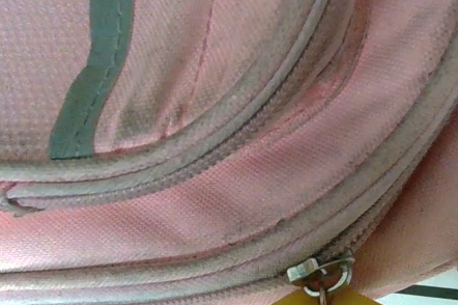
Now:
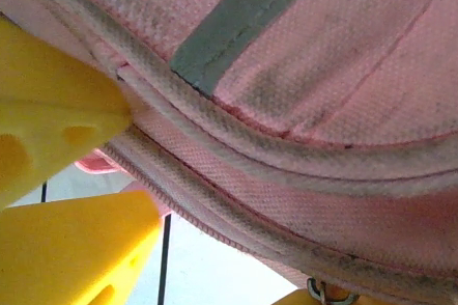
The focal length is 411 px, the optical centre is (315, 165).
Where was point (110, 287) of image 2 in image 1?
out of view
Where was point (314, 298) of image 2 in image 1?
on the gripper
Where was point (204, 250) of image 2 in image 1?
out of view
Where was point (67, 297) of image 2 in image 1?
out of view
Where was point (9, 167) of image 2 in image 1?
out of view
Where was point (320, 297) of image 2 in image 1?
on the gripper
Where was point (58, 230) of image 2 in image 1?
out of view
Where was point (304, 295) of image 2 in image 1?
on the gripper
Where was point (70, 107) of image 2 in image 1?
out of view
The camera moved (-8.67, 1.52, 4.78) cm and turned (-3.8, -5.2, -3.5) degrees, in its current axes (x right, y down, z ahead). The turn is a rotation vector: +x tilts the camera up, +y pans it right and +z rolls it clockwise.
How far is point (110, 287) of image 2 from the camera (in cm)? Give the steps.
Match in image 1: out of view, so can't triangulate
Depth ≈ 11.7 cm
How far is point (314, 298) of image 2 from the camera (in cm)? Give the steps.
Match in image 1: it moves with the camera, so can't triangulate
Depth ≈ 8.5 cm
